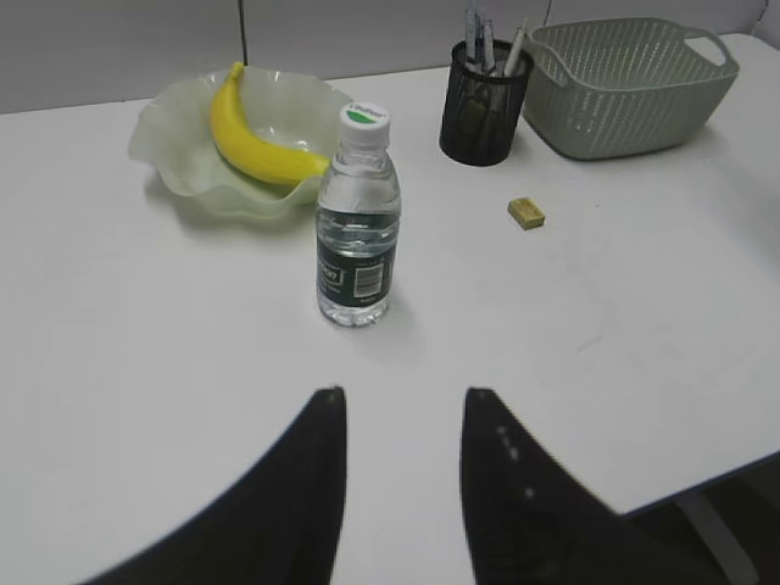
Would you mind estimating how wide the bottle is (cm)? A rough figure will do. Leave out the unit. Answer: 6
